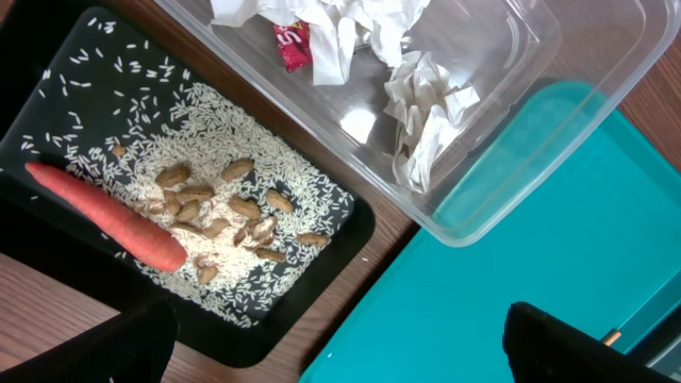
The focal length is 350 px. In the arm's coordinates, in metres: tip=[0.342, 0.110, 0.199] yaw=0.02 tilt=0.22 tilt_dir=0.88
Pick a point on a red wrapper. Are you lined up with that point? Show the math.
Red wrapper: at (292, 35)
Going straight down, the gripper lands at: (304, 164)
Offset right in the image ~ -0.008 m
Offset up in the image ~ 0.094 m
Image right, in the arm's axes = (cos(yaw), sin(yaw)) = (cos(0.02), sin(0.02)) = (1.000, 0.020)
Image up, in the arm's axes = (-sin(yaw), cos(yaw)) = (-0.020, 1.000)
Move = offset right * image right + offset up * image up = -0.008 * (1.000, 0.020) + 0.094 * (-0.020, 1.000) = (-0.010, 0.094) m
Target = tip + move = (0.342, 0.110) + (-0.010, 0.094) = (0.332, 0.204) m
Length of the move = sqrt((-0.010)**2 + 0.094**2) = 0.095 m
Lined up (within 0.02 m)? 0.095 >= 0.02, so no
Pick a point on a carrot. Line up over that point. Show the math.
Carrot: at (140, 235)
Going straight down, the gripper lands at: (304, 164)
Offset right in the image ~ -0.130 m
Offset up in the image ~ -0.049 m
Image right, in the arm's axes = (cos(yaw), sin(yaw)) = (cos(0.02), sin(0.02)) = (1.000, 0.020)
Image up, in the arm's axes = (-sin(yaw), cos(yaw)) = (-0.020, 1.000)
Move = offset right * image right + offset up * image up = -0.130 * (1.000, 0.020) + (-0.049) * (-0.020, 1.000) = (-0.129, -0.052) m
Target = tip + move = (0.342, 0.110) + (-0.129, -0.052) = (0.213, 0.058) m
Length of the move = sqrt((-0.129)**2 + (-0.052)**2) = 0.139 m
Already lined up (within 0.02 m)? 0.139 >= 0.02, so no
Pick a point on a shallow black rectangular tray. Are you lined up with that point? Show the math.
Shallow black rectangular tray: at (50, 240)
Going straight down, the gripper lands at: (304, 164)
Offset right in the image ~ -0.202 m
Offset up in the image ~ -0.055 m
Image right, in the arm's axes = (cos(yaw), sin(yaw)) = (cos(0.02), sin(0.02)) = (1.000, 0.020)
Image up, in the arm's axes = (-sin(yaw), cos(yaw)) = (-0.020, 1.000)
Move = offset right * image right + offset up * image up = -0.202 * (1.000, 0.020) + (-0.055) * (-0.020, 1.000) = (-0.201, -0.059) m
Target = tip + move = (0.342, 0.110) + (-0.201, -0.059) = (0.141, 0.051) m
Length of the move = sqrt((-0.201)**2 + (-0.059)**2) = 0.209 m
Lined up (within 0.02 m)? 0.209 >= 0.02, so no
